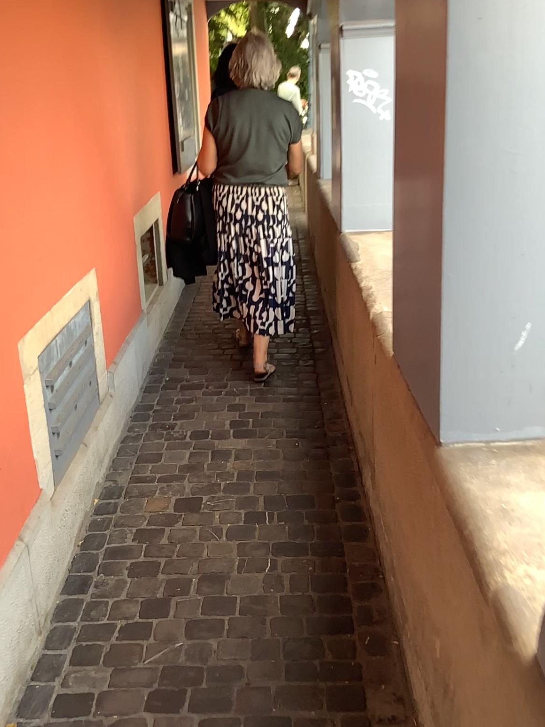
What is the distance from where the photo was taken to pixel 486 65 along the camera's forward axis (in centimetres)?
120

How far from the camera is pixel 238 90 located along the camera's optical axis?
3445 millimetres

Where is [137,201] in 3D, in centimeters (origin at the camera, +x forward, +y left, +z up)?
(382, 70, 84)

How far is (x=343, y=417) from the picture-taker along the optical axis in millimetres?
3293

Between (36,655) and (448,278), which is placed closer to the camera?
(448,278)

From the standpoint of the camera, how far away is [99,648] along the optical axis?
2.03 metres

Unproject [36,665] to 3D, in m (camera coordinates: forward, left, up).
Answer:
(1.98, 0.62, -0.79)

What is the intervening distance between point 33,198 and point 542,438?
1.51 m

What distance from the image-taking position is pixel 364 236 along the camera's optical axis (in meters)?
3.34

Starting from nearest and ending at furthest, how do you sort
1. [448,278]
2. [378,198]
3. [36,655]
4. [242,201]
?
[448,278] → [36,655] → [378,198] → [242,201]

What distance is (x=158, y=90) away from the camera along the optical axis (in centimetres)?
449

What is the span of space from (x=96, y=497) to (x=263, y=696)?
1100 millimetres

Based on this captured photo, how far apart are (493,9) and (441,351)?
23.1 inches

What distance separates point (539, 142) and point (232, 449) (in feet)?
6.72

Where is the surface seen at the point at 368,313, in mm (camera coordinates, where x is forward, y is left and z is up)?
(3180, -410, 216)

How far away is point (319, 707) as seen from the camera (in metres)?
1.82

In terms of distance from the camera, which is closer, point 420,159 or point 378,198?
point 420,159

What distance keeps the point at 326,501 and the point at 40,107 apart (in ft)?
5.31

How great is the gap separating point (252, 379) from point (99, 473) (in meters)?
1.17

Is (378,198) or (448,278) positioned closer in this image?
(448,278)

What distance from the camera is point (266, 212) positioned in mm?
3611

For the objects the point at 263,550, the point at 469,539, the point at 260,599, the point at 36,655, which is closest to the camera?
the point at 469,539

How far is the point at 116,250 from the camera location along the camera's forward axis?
3.30 metres
